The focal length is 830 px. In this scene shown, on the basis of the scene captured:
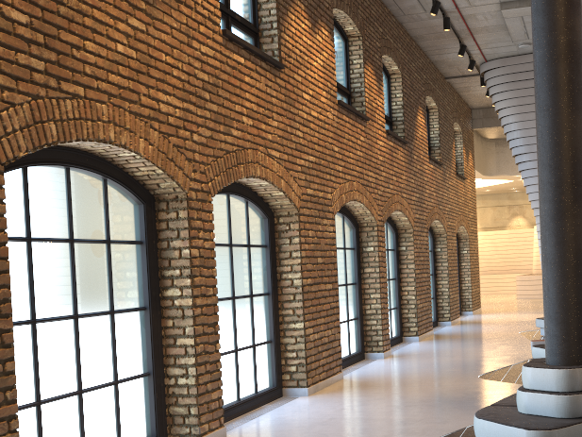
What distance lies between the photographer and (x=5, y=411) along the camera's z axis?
497 cm

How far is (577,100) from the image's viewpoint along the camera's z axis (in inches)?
242

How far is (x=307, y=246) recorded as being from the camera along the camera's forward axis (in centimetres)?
1022

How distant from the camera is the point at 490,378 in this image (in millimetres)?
10481

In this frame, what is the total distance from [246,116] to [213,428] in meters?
3.23

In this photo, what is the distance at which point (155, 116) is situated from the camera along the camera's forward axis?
693cm

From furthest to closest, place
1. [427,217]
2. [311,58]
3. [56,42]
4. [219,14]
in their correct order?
1. [427,217]
2. [311,58]
3. [219,14]
4. [56,42]

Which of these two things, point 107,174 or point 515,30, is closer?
point 107,174

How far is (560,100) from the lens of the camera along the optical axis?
20.1ft

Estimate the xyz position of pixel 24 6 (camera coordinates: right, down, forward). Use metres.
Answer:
(-1.66, -1.31, 5.48)

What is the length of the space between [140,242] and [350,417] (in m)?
2.81

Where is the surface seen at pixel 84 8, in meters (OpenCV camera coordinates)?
(-1.44, -1.46, 6.11)

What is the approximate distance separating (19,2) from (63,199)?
1487 millimetres

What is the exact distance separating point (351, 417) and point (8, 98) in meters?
4.68

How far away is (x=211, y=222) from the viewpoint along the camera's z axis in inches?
307

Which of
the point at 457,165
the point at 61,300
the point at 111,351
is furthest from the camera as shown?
the point at 457,165

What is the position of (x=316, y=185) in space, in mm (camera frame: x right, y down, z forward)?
(332, -417, 10721)

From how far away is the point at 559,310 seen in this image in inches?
239

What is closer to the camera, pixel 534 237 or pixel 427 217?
pixel 427 217

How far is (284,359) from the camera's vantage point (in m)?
10.0

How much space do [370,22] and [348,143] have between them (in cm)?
275

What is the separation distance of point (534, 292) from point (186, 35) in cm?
2557

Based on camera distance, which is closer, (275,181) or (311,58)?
(275,181)
